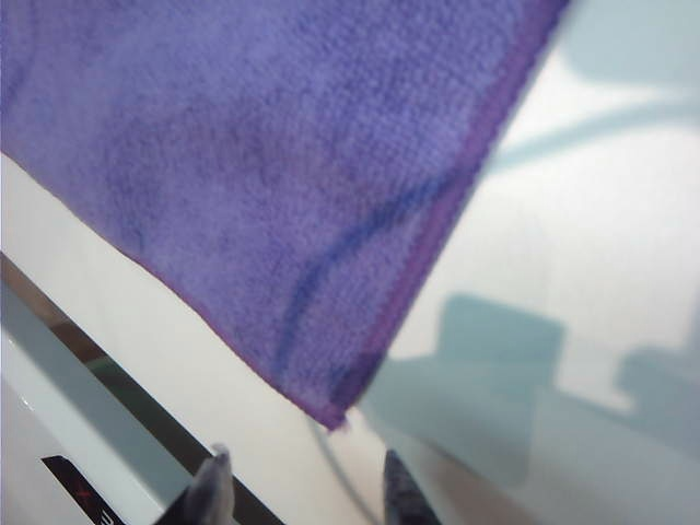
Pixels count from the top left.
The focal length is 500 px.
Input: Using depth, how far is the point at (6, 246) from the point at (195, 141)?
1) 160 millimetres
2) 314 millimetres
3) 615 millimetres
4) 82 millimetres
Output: 1)
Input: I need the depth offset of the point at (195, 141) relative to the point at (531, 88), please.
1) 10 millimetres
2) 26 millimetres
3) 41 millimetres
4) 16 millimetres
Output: 3)
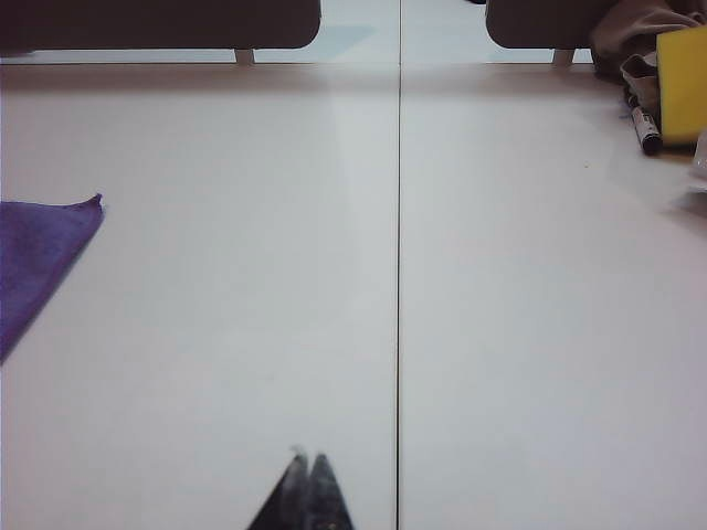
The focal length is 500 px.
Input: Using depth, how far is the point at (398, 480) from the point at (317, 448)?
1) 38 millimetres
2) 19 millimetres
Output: 1)
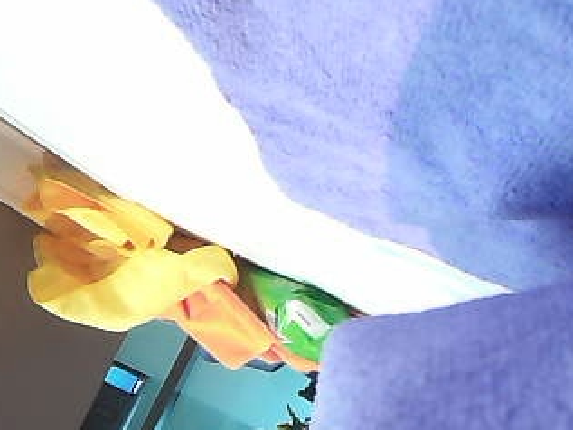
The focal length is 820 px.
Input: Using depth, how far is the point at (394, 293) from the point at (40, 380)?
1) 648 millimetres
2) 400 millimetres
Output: 1)
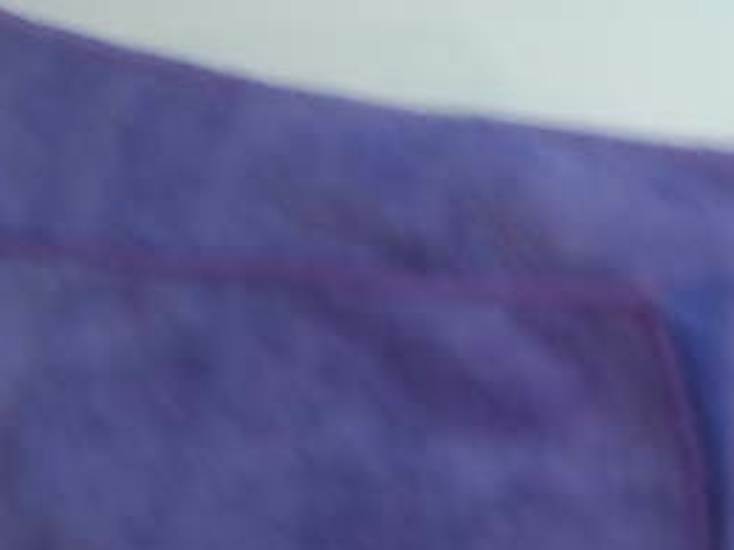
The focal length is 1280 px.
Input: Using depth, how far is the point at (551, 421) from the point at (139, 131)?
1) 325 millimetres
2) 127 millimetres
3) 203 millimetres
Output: 2)
